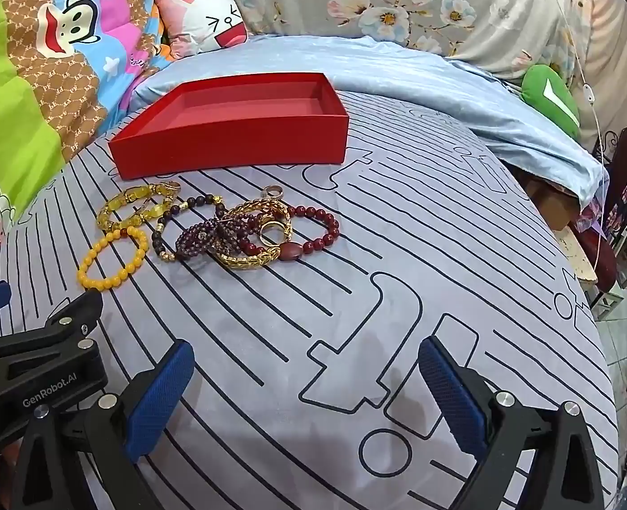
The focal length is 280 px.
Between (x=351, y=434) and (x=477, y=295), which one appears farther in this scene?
(x=477, y=295)

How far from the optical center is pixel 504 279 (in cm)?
17.6

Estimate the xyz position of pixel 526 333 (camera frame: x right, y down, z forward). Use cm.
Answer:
(14.9, 5.2, 14.6)

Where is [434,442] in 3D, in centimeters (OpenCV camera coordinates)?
(6.1, 9.2, 10.5)

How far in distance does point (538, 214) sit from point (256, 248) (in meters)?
0.314

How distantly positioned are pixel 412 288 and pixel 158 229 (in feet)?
0.625

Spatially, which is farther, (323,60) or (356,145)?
(323,60)

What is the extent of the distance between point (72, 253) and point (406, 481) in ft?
0.969

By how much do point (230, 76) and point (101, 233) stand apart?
1.085ft

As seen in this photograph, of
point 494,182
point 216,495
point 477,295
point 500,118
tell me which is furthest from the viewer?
point 500,118

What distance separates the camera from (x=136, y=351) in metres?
0.131

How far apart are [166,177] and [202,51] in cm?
89.5

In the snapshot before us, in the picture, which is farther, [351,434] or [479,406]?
[351,434]

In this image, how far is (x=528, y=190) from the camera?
1.719ft

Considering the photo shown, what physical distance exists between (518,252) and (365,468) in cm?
21.3

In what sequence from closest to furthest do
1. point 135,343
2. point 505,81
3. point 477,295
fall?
1. point 135,343
2. point 477,295
3. point 505,81

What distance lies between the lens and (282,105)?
1.277ft

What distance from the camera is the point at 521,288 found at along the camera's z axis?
17.1cm

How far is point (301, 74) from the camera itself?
38.4 cm

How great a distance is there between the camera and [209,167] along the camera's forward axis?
253 millimetres

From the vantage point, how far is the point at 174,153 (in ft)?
0.760

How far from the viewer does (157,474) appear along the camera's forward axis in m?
0.086

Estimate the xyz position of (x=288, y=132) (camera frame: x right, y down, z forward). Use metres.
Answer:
(-0.022, -0.110, 0.231)
